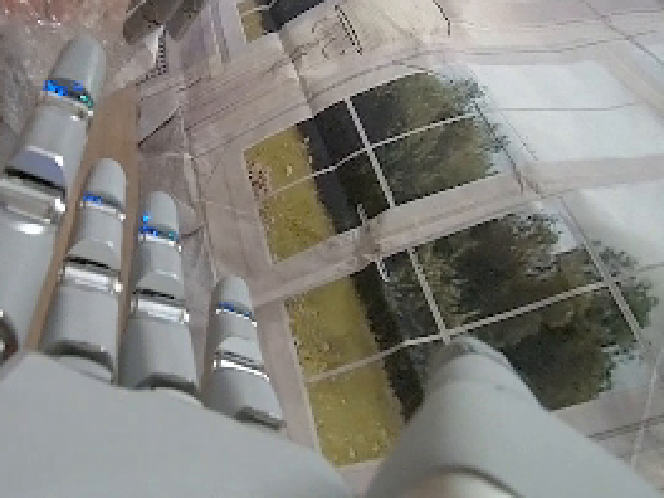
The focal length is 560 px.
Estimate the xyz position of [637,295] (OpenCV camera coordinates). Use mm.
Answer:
(224, 34, 497)

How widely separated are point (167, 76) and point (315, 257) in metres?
0.38

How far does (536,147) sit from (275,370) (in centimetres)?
30.9

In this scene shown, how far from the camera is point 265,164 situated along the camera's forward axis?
61.8 cm

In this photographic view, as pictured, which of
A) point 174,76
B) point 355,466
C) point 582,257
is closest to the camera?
point 355,466

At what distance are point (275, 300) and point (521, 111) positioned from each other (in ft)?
0.98

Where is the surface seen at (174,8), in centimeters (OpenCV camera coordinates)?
(-8.6, -12.1, 29.5)

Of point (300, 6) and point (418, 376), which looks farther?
point (300, 6)

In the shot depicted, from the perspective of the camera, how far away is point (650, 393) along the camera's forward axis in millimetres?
469

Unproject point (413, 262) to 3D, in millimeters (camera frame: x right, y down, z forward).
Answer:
(66, 12, 527)

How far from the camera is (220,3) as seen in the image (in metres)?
0.83

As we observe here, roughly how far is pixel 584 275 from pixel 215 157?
1.241ft

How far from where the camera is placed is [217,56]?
75.2 centimetres

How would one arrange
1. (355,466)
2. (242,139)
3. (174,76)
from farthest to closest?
(174,76) → (242,139) → (355,466)

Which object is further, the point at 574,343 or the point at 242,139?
the point at 242,139

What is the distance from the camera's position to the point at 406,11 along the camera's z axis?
0.70m

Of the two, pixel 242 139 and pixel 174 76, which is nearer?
pixel 242 139

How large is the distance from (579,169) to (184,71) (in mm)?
484

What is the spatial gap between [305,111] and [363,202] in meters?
0.14

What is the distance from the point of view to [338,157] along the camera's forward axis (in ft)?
1.96

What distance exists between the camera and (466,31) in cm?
70.0

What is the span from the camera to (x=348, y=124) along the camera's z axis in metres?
0.61

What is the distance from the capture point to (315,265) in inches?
21.54
